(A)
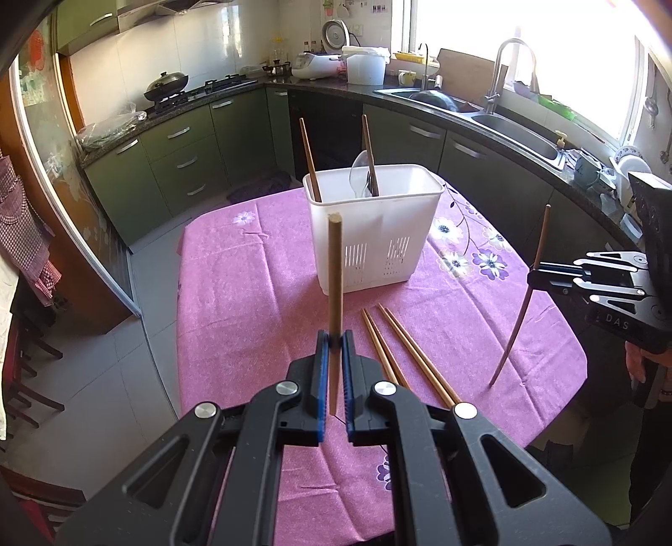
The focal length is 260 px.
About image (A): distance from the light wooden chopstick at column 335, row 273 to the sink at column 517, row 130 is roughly 122.0cm
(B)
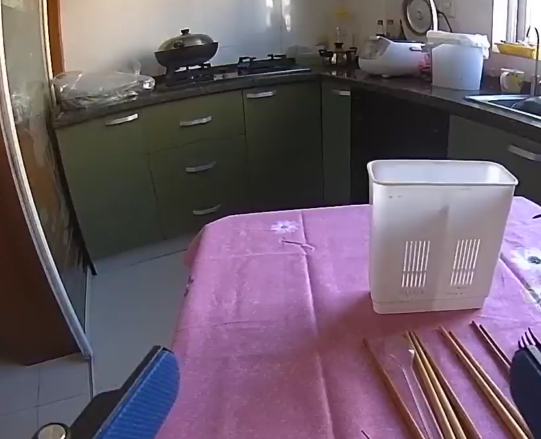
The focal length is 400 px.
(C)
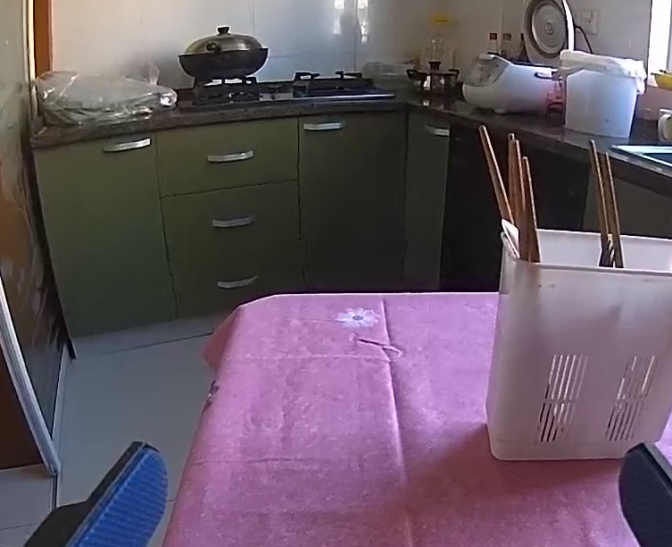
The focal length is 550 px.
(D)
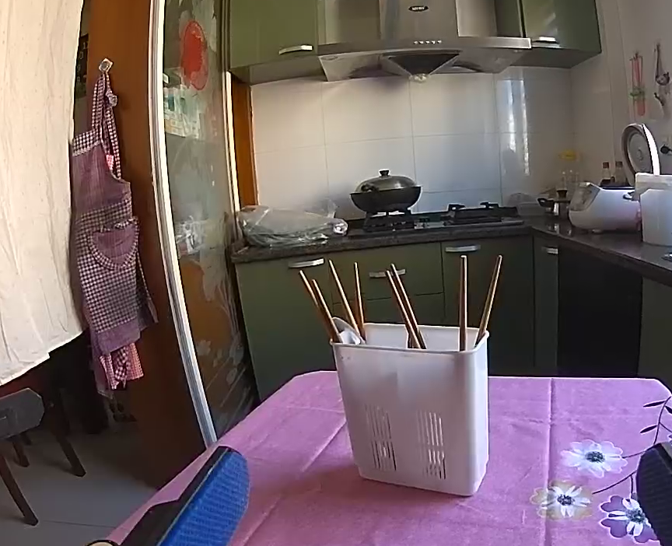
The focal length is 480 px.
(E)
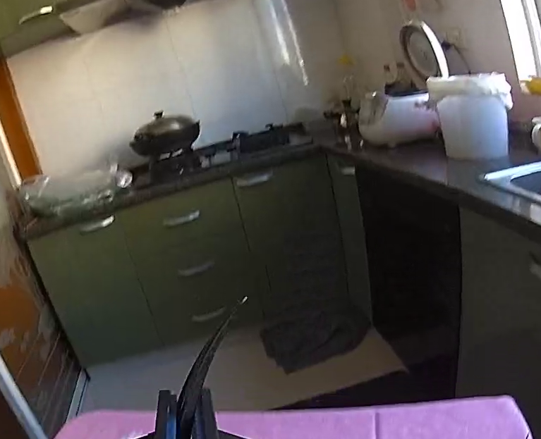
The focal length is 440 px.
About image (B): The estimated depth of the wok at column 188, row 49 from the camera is 174.0cm.
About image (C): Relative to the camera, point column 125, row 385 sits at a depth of 166.8cm.
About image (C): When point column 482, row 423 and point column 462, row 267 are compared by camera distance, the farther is point column 462, row 267.
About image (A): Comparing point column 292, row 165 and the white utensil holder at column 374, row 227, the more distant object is point column 292, row 165.
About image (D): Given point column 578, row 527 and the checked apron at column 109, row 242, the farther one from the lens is the checked apron at column 109, row 242.
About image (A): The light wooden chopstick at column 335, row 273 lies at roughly 10.9cm from the camera.
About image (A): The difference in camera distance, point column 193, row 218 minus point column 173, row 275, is 32.0cm.
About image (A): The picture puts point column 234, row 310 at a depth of 34.2cm.
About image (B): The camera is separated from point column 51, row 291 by 121.5cm.
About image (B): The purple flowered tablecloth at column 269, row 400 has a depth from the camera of 33.3cm.
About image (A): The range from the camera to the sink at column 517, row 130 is 78.1cm.
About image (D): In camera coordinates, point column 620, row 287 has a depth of 114.3cm.
